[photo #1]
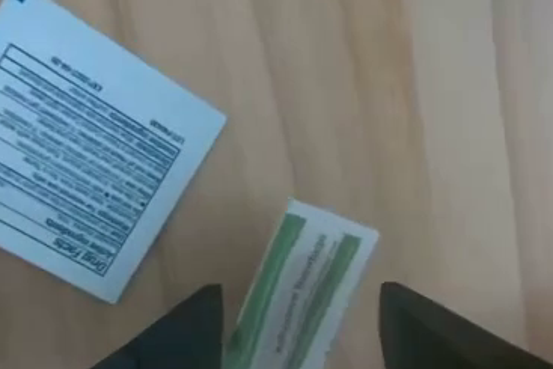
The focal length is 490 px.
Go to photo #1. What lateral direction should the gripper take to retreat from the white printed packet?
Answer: Right
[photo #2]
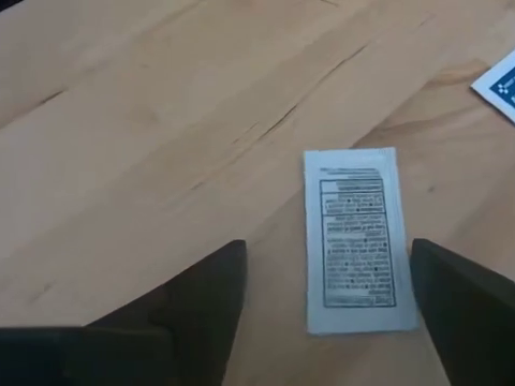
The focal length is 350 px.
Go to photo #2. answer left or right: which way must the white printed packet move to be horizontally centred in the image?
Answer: Left
